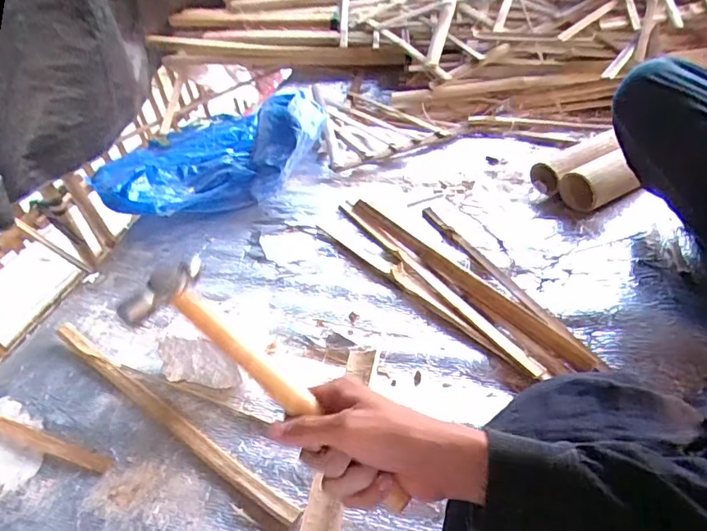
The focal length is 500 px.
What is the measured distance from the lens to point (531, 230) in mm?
866

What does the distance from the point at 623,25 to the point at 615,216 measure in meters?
0.56

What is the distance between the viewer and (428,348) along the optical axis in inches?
28.03

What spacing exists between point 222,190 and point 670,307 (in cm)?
78.3

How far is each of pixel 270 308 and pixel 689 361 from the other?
57.6 cm

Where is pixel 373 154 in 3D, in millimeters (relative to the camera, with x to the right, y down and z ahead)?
(43, -242, 1106)

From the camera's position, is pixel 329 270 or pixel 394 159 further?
pixel 394 159

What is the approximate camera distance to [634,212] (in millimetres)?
852

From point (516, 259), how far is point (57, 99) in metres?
1.14

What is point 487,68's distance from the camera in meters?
1.25

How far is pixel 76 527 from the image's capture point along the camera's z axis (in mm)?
555

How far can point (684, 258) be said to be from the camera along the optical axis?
2.522 ft

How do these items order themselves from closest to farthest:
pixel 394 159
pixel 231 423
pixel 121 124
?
pixel 231 423, pixel 394 159, pixel 121 124

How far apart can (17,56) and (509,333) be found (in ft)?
3.81

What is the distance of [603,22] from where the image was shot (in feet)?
3.73

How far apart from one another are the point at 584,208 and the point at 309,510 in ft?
2.28

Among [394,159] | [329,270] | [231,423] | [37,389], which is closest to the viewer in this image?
[231,423]

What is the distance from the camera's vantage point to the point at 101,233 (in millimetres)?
1611

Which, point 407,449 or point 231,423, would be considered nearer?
point 407,449

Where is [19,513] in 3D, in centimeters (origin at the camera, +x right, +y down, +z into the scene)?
(-38.0, 28.1, 57.3)

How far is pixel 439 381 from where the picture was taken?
665 millimetres

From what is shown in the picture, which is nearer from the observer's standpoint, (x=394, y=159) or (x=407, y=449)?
(x=407, y=449)

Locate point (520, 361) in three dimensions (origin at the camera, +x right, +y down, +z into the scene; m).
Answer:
(0.220, 0.127, 0.666)
